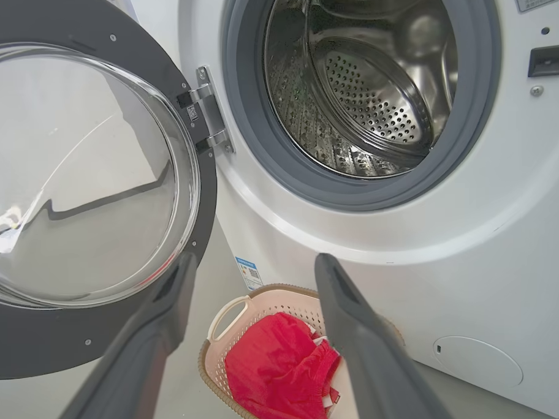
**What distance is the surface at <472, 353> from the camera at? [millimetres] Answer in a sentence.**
The surface at <472, 353> is at a depth of 404 millimetres.

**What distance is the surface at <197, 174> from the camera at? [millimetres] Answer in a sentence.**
The surface at <197, 174> is at a depth of 445 millimetres.

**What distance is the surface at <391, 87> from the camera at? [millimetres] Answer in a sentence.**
The surface at <391, 87> is at a depth of 607 millimetres.

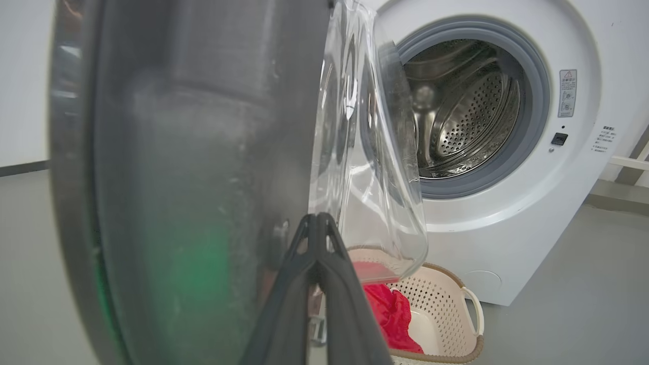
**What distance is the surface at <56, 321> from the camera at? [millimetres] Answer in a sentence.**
The surface at <56, 321> is at a depth of 506 millimetres.

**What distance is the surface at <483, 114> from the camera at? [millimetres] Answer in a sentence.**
The surface at <483, 114> is at a depth of 683 millimetres.

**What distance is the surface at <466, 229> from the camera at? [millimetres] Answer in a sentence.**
The surface at <466, 229> is at a depth of 518 millimetres.

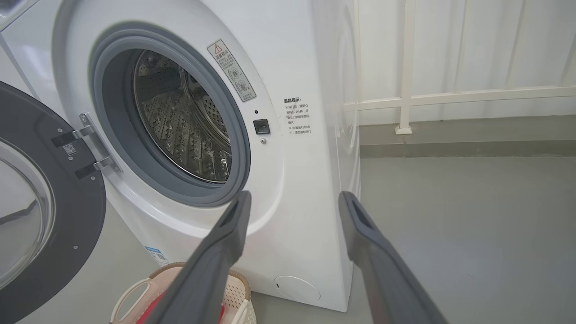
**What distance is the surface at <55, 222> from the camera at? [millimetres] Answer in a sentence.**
The surface at <55, 222> is at a depth of 384 millimetres.

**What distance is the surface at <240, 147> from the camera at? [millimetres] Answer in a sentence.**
The surface at <240, 147> is at a depth of 332 millimetres.

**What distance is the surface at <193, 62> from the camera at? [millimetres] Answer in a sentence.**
The surface at <193, 62> is at a depth of 285 millimetres.

